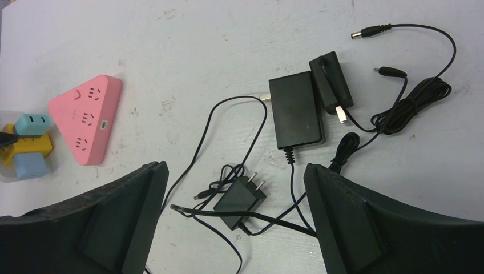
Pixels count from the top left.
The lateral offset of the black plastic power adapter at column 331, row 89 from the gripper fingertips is 8.6 centimetres to the right.
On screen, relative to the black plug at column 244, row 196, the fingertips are higher.
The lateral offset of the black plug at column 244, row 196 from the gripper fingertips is 0.8 centimetres to the right.
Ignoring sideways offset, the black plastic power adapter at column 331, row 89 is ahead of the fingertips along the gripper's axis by 9.4 centimetres.
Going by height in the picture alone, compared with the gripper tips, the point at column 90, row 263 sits lower.
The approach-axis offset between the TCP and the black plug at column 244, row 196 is 4.0 centimetres.
